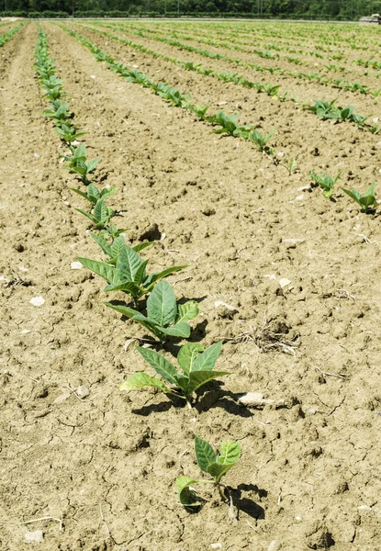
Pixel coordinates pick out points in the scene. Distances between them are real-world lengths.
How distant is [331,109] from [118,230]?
4254mm

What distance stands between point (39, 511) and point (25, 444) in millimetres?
349

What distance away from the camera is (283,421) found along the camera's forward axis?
85.6 inches

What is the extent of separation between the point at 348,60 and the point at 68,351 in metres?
14.4

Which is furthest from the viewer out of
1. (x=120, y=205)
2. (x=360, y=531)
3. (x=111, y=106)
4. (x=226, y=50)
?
(x=226, y=50)

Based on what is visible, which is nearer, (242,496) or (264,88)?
(242,496)

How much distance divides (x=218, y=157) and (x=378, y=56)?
38.3 feet

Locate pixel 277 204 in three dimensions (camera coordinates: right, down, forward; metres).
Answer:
(0.75, -0.61, 4.34)

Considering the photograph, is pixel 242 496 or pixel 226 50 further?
pixel 226 50

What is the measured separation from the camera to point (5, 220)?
417 cm

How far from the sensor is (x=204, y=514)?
1812mm

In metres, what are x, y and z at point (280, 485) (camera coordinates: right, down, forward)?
(0.34, 0.78, 1.90)

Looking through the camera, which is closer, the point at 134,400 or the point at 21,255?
the point at 134,400

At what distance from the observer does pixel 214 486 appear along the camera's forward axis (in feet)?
6.25

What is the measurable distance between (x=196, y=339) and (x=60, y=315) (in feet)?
2.76

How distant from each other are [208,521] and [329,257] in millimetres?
2131

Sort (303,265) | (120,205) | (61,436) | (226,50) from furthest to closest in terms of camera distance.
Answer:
(226,50) > (120,205) > (303,265) > (61,436)

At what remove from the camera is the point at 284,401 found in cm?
225

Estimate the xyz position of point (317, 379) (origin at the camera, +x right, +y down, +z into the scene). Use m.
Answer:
(0.60, 0.49, 2.39)

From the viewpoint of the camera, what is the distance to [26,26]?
37219 millimetres

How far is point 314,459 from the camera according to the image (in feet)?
6.54

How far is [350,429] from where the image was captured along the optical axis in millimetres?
2125

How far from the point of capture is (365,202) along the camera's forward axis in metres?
3.93
